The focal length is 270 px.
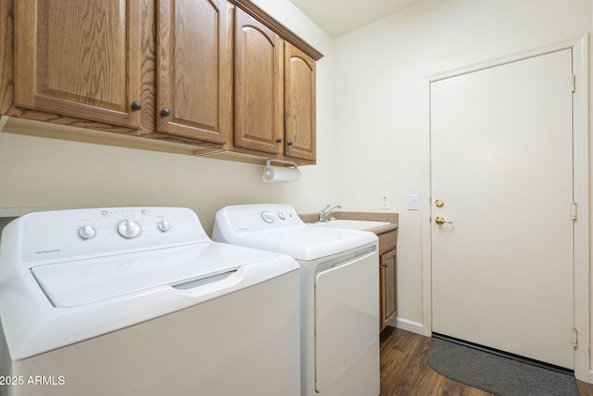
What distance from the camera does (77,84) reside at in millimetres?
887

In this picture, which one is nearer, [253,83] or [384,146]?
[253,83]

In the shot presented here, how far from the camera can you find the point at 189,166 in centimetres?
153

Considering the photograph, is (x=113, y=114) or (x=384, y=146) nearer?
(x=113, y=114)

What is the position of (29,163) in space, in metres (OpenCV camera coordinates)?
(-1.03, -0.13, 1.04)

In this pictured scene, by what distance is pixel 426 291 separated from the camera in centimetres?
217

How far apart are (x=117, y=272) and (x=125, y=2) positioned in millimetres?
962

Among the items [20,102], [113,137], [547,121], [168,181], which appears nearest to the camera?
[20,102]

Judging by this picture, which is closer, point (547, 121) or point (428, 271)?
point (547, 121)

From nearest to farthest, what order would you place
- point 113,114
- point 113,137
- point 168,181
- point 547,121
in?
point 113,114
point 113,137
point 168,181
point 547,121

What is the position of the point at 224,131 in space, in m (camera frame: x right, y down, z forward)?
(-0.36, -0.33, 1.33)

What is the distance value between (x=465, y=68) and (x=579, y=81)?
652 millimetres

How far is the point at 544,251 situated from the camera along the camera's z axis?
1.75 meters

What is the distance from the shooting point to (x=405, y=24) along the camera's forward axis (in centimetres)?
230

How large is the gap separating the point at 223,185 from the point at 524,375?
87.4 inches

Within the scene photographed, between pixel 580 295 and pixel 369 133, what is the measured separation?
72.0 inches

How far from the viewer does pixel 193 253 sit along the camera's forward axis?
3.31 feet

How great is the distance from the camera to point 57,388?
0.46 m

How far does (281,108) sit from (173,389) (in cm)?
145

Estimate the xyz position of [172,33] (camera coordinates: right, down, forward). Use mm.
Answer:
(-518, -687, 1121)

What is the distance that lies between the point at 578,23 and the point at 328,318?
2.32 metres

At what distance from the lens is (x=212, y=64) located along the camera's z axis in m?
1.27

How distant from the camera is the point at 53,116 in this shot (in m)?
0.86
